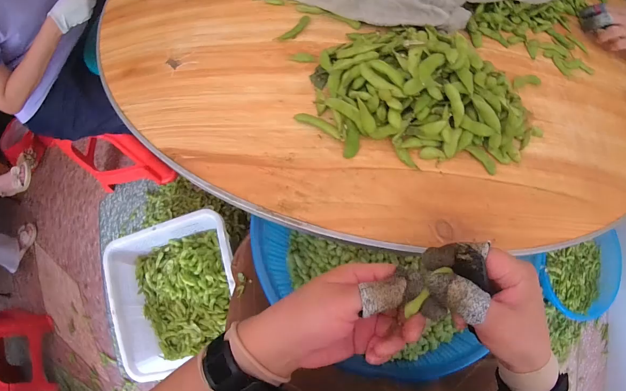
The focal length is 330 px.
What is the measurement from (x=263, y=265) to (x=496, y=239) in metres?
0.285

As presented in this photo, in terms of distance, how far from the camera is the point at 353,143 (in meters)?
0.308

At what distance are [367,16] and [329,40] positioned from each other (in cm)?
5.3

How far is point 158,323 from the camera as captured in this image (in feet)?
2.640

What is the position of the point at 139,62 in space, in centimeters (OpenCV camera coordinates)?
(-23.4, -18.2, 37.2)

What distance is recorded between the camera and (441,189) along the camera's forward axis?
29.4cm

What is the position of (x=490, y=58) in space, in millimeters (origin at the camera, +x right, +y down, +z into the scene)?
(213, -178, 342)

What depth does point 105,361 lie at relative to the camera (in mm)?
959

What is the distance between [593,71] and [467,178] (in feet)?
1.073

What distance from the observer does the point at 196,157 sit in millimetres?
320

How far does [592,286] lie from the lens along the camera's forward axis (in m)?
0.863

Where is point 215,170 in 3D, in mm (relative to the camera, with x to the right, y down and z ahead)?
(-95, -26, 314)

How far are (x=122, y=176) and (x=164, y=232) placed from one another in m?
0.455

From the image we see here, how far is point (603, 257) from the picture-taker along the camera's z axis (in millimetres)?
866

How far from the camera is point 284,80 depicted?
34.2cm

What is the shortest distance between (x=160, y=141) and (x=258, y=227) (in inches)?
6.89

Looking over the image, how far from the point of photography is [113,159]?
1.187 meters

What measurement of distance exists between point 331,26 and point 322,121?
146 mm
